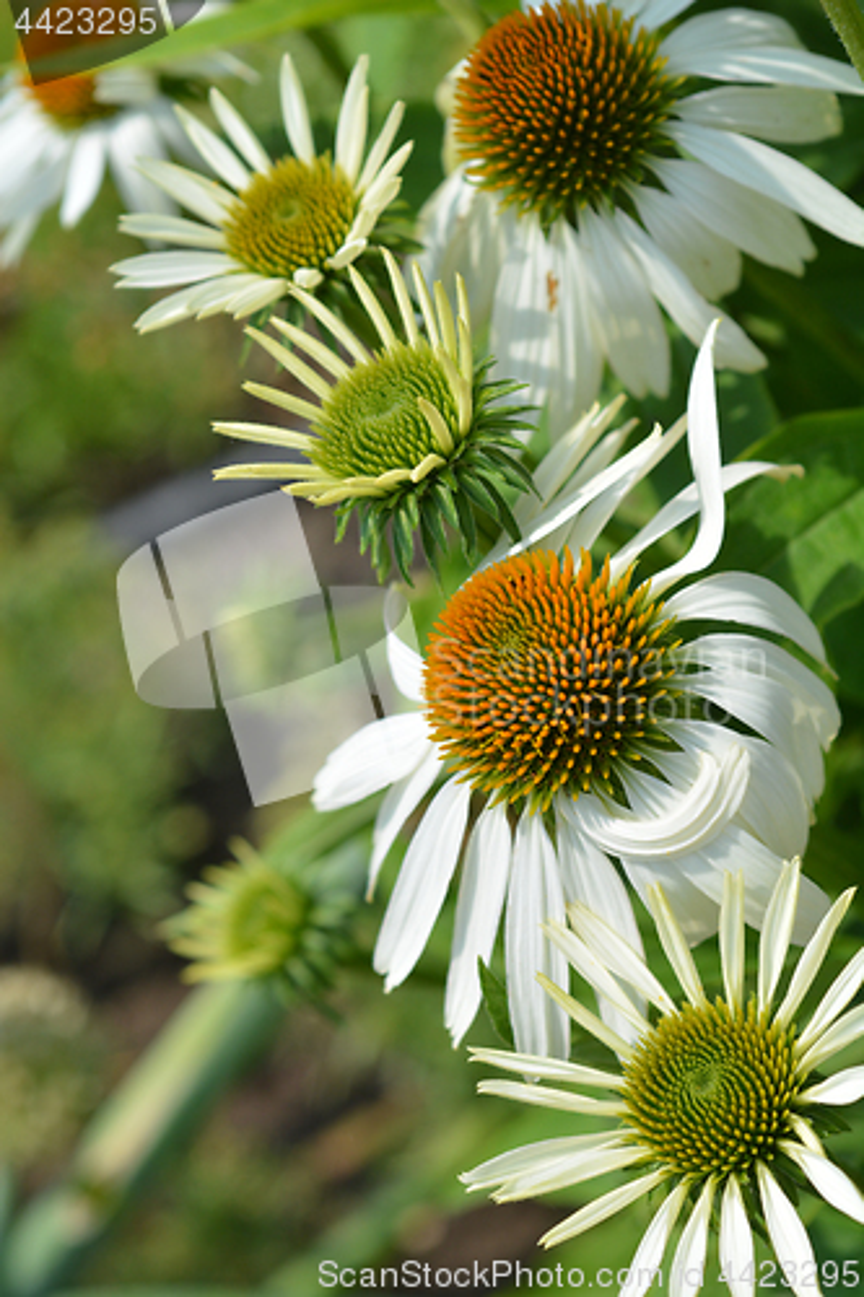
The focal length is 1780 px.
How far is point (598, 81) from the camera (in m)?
0.279
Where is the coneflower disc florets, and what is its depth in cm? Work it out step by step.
Pixel: (546, 675)
Edge pixels: (463, 769), (631, 574)
Apparent size = √((631 − 463)² + (769 − 574)²) = 257 px
Actual size ≈ 3.7 cm
Depth = focal length × actual size ÷ apparent size = 1780 × 3.7 ÷ 257 = 25.6 cm
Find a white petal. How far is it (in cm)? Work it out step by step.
Pixel: (701, 470)
Edge pixels: (691, 574), (714, 325)
Apparent size = √((714 − 691)² + (574 − 325)²) = 250 px
Actual size ≈ 3.4 cm
Depth = focal length × actual size ÷ apparent size = 1780 × 3.4 ÷ 250 = 24.2 cm
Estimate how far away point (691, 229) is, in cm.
28.2
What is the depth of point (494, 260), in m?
0.298
